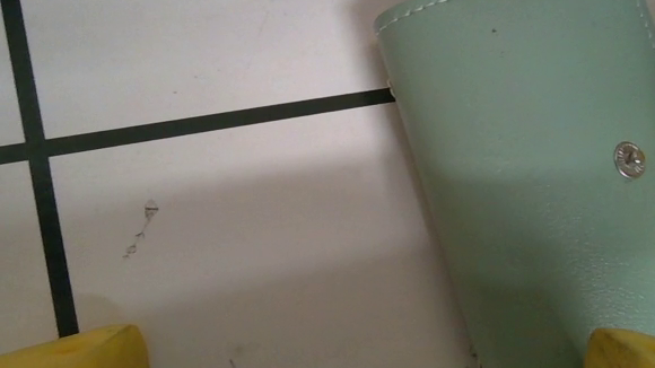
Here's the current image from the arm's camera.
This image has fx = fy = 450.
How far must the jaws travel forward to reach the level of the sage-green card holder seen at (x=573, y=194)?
2.4 centimeters from the fingertips.
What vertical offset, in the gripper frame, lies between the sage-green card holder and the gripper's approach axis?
Just 2.4 centimeters up.
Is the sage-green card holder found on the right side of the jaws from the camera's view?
Yes
